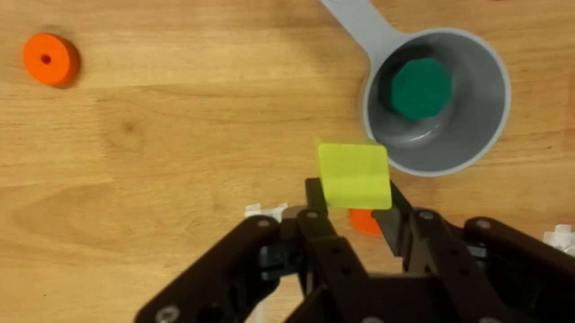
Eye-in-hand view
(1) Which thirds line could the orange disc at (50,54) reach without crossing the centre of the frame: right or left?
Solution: Left
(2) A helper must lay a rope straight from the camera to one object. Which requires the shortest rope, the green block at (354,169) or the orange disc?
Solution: The green block
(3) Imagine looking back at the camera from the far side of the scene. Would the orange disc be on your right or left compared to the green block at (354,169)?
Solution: Right
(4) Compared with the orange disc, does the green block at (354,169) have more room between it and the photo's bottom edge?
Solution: No
